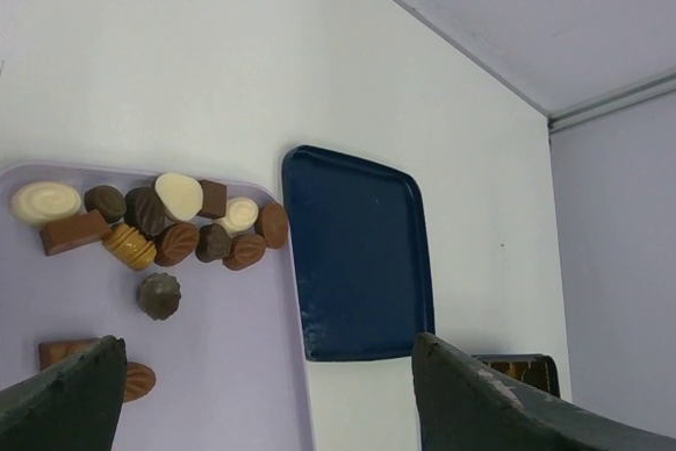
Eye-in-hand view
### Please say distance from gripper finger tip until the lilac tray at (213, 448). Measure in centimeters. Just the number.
22.0

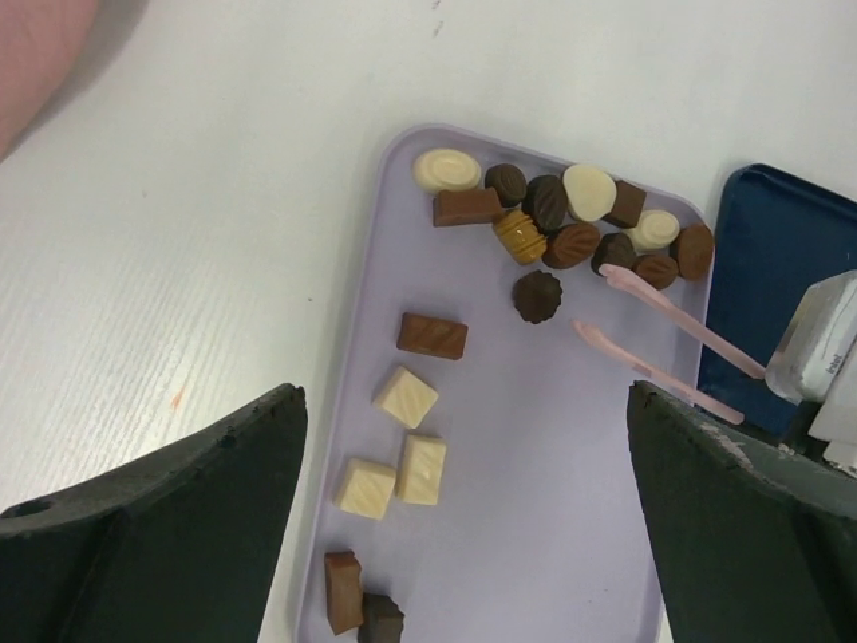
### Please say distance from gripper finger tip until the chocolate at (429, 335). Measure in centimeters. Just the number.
16.3

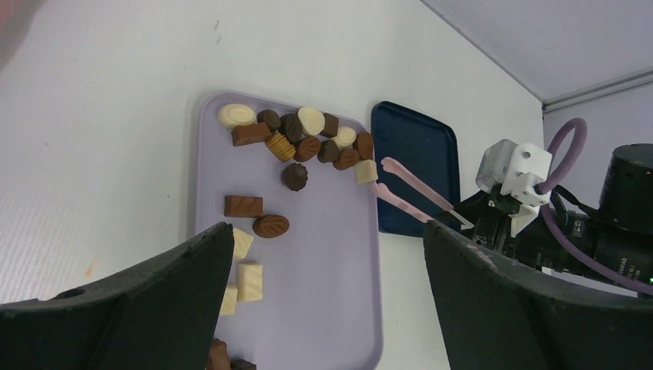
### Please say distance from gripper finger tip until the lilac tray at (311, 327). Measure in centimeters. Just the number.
24.6

